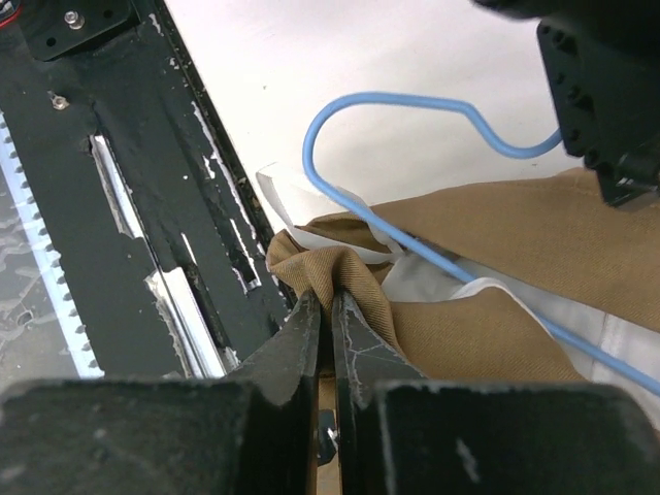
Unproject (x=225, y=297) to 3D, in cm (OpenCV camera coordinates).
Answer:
(-6.0, 2.9, 25.6)

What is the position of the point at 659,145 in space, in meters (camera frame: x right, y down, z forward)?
(0.072, -0.022, 0.096)

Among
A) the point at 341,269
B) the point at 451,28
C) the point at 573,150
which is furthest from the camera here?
the point at 451,28

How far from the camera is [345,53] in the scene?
0.908 feet

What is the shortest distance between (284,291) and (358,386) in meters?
0.187

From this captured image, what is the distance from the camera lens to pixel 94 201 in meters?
0.269

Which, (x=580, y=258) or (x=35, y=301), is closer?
(x=580, y=258)

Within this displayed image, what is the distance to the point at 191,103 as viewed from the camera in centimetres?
27.7

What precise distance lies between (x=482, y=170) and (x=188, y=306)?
0.188 m

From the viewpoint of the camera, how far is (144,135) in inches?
10.82

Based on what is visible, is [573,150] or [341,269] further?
[341,269]

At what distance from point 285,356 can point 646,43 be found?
3.76 inches

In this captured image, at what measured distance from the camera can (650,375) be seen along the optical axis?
0.709 feet

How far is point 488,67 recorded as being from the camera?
0.880 feet

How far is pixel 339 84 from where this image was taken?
274 mm

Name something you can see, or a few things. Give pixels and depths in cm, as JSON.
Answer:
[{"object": "tan woven skirt", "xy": [536, 237], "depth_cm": 20.1}]

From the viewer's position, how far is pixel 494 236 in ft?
0.673

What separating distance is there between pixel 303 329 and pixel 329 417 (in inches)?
6.01
